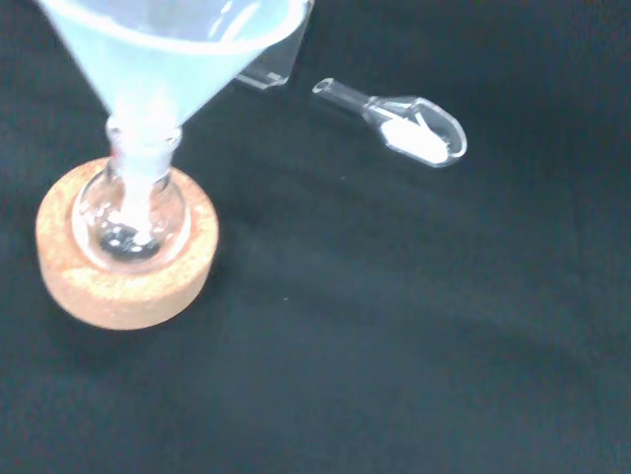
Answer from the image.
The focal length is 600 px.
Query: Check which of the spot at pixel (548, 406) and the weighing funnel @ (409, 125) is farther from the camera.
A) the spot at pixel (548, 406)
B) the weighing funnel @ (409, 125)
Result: B
